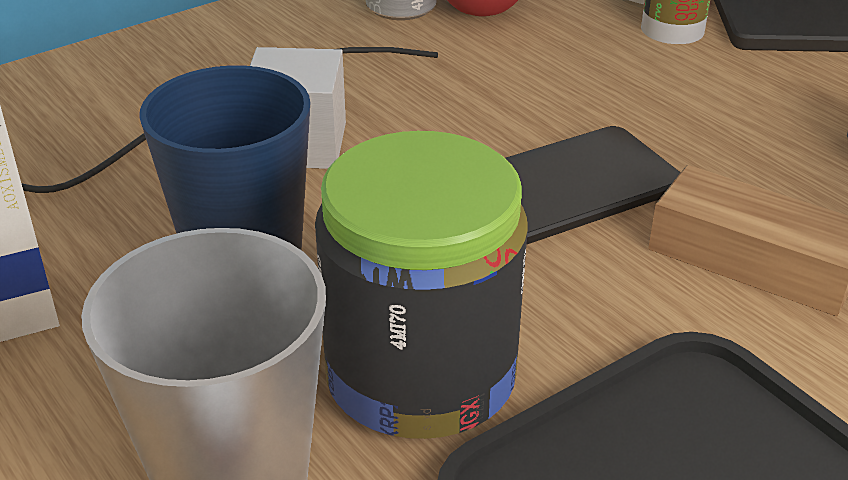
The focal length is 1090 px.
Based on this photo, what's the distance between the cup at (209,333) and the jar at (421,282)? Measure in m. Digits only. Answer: 0.096
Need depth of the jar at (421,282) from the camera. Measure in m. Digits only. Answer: 0.421
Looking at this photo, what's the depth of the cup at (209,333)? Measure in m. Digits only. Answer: 0.453
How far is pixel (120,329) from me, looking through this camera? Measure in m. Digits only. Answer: 0.418
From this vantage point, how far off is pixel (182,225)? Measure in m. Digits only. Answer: 0.514
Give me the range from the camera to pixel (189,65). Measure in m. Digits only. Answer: 0.748
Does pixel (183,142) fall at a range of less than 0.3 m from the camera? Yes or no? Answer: No
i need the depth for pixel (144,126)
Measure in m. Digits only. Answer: 0.489
